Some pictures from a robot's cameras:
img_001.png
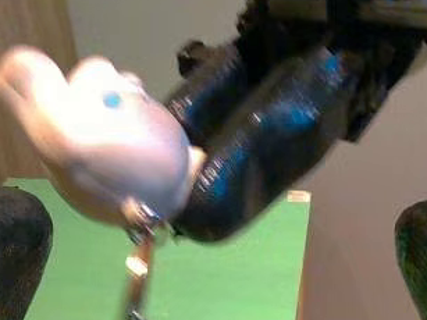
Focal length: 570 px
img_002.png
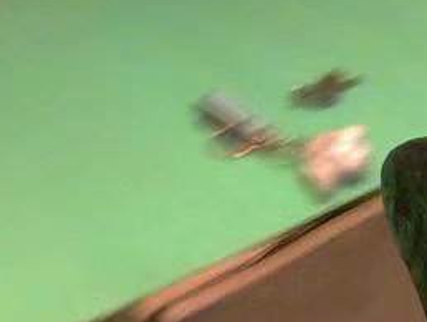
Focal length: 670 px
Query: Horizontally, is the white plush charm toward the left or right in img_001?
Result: left
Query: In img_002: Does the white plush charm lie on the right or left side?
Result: right
